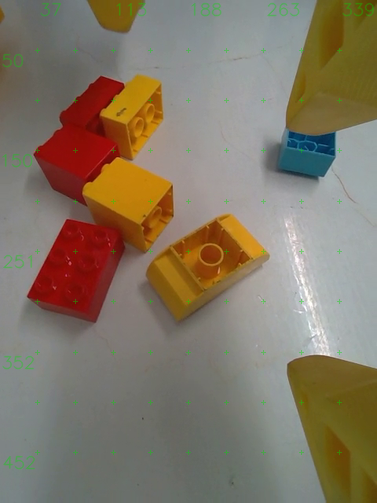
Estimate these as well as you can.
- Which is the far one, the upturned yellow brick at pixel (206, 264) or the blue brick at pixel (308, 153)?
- the blue brick
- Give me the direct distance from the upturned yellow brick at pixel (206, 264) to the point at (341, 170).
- around 0.133 m
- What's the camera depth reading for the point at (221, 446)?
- around 0.139 m
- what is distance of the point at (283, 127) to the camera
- around 0.239 m
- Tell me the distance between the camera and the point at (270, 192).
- around 0.207 m
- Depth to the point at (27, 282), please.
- around 0.174 m
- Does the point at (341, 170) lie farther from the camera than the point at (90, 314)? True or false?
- true
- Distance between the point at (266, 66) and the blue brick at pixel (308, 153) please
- around 0.131 m
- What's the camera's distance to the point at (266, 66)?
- around 0.274 m
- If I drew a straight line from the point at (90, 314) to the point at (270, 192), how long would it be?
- around 0.137 m
